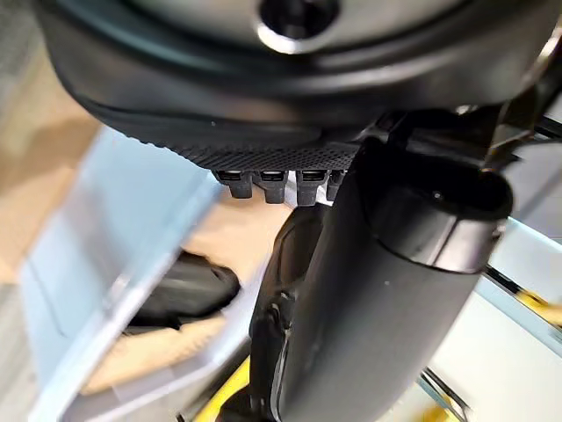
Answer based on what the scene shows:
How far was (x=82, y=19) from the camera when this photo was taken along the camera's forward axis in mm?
38

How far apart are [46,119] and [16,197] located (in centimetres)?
14.4

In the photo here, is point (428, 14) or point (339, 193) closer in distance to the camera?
point (428, 14)

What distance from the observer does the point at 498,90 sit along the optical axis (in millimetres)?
42

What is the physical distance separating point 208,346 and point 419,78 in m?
0.750

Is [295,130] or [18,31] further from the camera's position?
[18,31]

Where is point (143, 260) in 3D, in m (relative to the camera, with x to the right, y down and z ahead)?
(-0.179, 0.045, 0.315)

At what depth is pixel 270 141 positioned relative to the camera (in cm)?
5.8

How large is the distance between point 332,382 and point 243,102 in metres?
0.075

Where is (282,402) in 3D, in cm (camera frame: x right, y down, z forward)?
(-0.4, 6.2, 9.3)

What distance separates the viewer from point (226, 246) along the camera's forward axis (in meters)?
0.510

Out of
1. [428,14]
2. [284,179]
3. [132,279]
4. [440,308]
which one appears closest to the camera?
[428,14]

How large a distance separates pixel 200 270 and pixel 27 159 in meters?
0.314

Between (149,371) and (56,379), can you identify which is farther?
(149,371)

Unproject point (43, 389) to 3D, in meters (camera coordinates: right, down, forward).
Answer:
(-0.346, 0.229, 0.360)

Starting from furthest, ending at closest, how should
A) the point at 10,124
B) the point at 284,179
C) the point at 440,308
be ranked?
the point at 10,124 > the point at 284,179 > the point at 440,308

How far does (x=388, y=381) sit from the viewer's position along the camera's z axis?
73 millimetres

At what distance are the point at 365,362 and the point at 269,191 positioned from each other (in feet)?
0.402

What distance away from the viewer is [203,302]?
543 millimetres

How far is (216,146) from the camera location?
0.063 meters

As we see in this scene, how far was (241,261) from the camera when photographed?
0.578m

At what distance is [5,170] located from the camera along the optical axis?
1.312 feet
